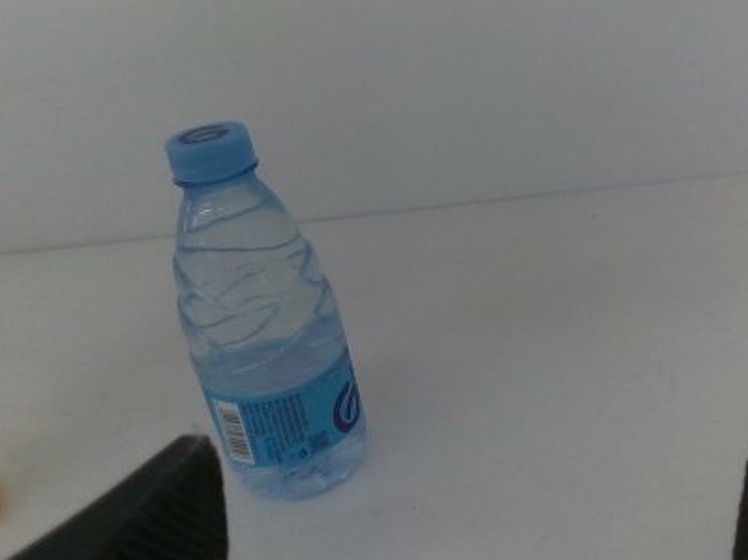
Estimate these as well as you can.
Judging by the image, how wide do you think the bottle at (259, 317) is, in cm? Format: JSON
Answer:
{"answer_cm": 6.2}
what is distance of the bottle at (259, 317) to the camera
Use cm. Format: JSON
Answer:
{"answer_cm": 33.9}
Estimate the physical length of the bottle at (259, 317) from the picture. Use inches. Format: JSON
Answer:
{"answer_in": 6.5}
